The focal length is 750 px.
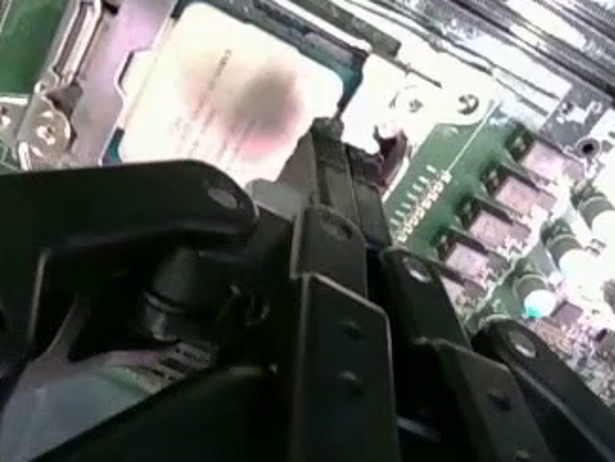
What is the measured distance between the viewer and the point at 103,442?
0.069 metres

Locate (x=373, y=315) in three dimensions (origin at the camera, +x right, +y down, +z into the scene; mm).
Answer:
(9, 11, 99)

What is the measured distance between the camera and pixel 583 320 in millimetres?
207

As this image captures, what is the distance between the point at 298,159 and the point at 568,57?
6.6 centimetres

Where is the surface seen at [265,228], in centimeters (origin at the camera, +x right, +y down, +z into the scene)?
(-0.7, 0.0, 11.9)

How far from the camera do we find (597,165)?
18.4 centimetres

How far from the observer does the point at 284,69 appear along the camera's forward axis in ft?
0.533

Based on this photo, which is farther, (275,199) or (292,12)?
(292,12)

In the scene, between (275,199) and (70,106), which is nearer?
(275,199)

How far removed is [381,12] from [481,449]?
10.6cm

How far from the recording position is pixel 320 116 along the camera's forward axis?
0.551 feet

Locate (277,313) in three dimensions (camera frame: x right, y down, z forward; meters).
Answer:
(-0.004, 0.011, 0.099)

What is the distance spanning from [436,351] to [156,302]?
0.039m

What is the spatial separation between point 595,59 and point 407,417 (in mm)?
106

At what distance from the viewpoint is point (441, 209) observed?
0.620ft

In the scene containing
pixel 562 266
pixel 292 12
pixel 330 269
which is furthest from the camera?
pixel 562 266

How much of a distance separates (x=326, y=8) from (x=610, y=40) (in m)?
0.062

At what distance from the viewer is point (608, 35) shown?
0.165 metres

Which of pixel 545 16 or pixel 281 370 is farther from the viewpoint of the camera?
pixel 545 16

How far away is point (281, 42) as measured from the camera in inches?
6.30

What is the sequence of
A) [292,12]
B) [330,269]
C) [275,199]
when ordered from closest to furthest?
[330,269]
[275,199]
[292,12]

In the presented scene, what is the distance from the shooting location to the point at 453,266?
190 millimetres

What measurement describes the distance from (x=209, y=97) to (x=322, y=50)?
27 millimetres
